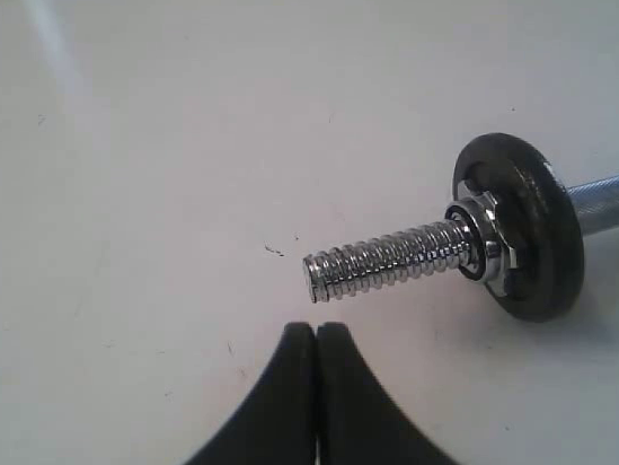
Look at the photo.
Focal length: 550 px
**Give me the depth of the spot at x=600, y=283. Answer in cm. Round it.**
Maybe 28cm.

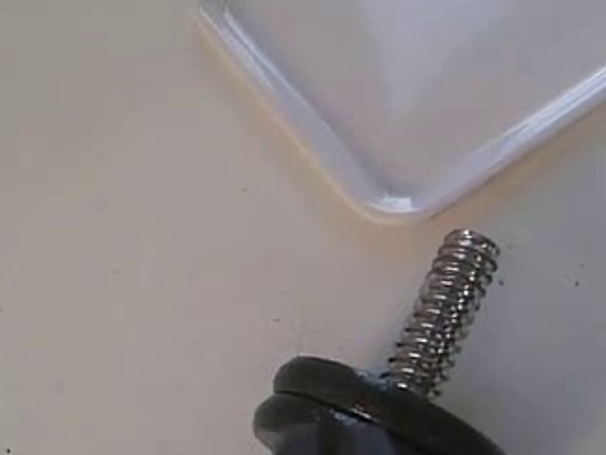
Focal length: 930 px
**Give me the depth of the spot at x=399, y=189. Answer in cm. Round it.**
Maybe 43cm.

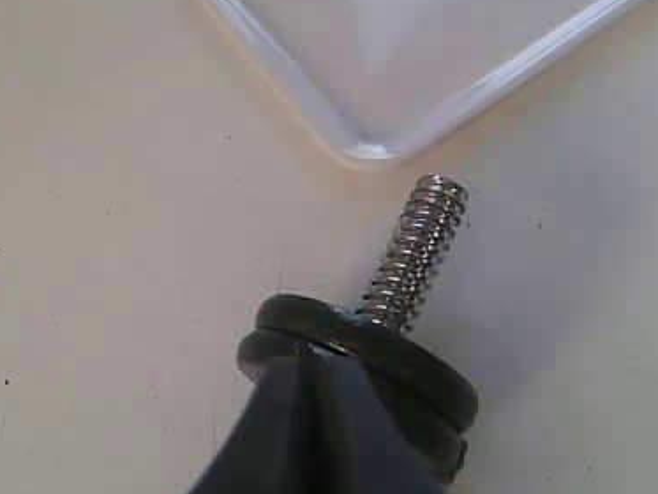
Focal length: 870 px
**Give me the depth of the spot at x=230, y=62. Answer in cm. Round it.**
Maybe 46cm.

